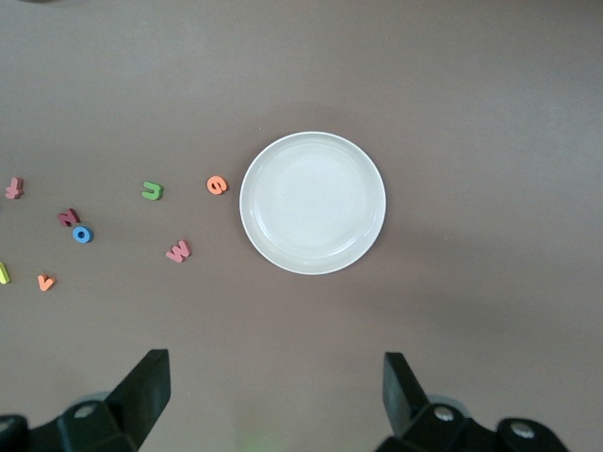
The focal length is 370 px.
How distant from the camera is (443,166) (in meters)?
0.500

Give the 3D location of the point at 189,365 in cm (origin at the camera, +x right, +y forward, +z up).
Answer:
(-18.9, 60.1, -22.9)

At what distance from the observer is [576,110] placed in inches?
18.69

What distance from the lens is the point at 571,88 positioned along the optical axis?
0.468 metres

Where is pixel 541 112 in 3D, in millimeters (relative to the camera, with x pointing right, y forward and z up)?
(313, 477, 152)

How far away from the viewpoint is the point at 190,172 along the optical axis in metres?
0.518

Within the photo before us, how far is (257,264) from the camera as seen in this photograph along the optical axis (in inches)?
21.63

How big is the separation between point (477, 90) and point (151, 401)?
0.506 metres

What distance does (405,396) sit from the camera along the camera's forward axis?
0.116 meters

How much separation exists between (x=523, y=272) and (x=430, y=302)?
0.465 ft

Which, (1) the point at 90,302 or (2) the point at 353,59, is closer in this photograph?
(2) the point at 353,59

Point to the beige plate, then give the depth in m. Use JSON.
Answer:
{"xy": [312, 201], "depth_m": 0.516}

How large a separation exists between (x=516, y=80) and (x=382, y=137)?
0.609 ft

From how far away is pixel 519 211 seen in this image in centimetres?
51.1

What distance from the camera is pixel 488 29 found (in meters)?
0.455

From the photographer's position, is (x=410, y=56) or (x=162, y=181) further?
(x=162, y=181)

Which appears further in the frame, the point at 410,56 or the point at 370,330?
the point at 370,330

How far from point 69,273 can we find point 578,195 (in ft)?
2.497
